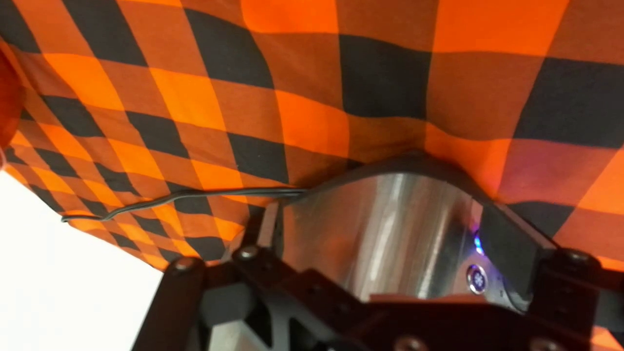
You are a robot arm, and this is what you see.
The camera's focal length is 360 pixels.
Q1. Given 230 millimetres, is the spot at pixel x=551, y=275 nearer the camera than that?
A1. yes

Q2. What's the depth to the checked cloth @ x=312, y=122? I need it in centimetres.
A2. about 21.3 centimetres

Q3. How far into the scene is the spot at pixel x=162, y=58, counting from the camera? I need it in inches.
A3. about 8.8 inches

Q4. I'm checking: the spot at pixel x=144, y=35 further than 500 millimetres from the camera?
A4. no

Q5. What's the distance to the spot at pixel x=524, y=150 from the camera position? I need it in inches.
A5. about 6.2 inches

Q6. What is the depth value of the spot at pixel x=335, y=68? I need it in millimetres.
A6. about 173 millimetres

